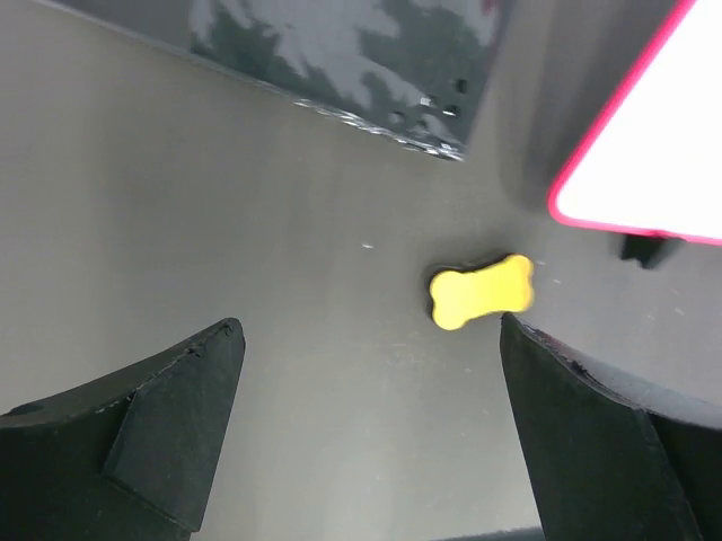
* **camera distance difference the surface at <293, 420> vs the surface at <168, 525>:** 192 millimetres
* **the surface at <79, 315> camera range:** 240 millimetres
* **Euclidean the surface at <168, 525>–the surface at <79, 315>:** 186 millimetres
